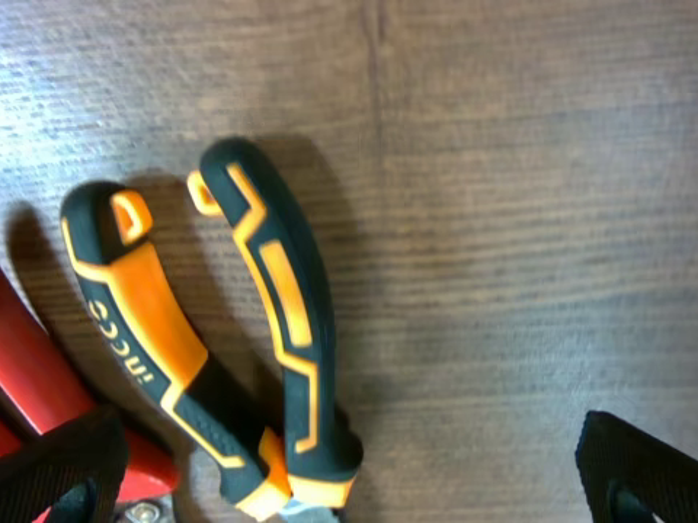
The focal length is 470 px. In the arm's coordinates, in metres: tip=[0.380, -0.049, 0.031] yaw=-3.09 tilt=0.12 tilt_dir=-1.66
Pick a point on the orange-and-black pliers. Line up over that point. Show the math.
Orange-and-black pliers: at (301, 467)
Spot straight below the gripper: (351, 337)
Gap right in the picture ~ -0.014 m
Gap up in the picture ~ -0.029 m
Picture right, in the arm's axes = (cos(yaw), sin(yaw)) = (cos(-3.09), sin(-3.09)) = (-0.999, -0.052)
Picture up, in the arm's axes = (-sin(yaw), cos(yaw)) = (0.052, -0.999)
Move = gap right * picture right + gap up * picture up = -0.014 * (-0.999, -0.052) + (-0.029) * (0.052, -0.999) = (0.012, 0.030) m
New position = tip + move = (0.380, -0.049) + (0.012, 0.030) = (0.392, -0.019) m
Distance to move = sqrt(0.012**2 + 0.030**2) = 0.032 m
Lined up before the move (within 0.02 m)? 0.032 >= 0.02, so no
